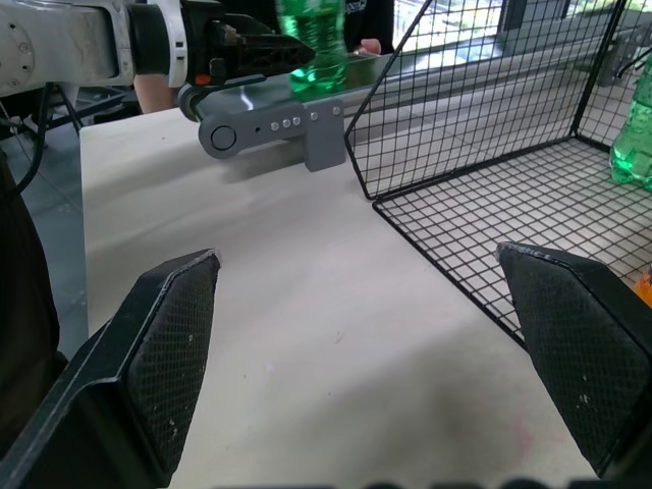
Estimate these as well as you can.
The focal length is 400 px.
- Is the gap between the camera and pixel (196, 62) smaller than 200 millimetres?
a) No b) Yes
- a) No
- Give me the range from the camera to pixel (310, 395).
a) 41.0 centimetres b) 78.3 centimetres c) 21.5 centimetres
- c) 21.5 centimetres
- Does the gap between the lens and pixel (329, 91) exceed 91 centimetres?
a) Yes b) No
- b) No
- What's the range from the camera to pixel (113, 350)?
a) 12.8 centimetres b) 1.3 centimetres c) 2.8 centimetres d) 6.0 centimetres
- d) 6.0 centimetres
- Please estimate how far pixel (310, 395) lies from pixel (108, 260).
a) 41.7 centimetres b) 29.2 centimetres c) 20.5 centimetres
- c) 20.5 centimetres
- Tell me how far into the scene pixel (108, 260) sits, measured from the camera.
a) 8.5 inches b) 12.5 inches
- b) 12.5 inches
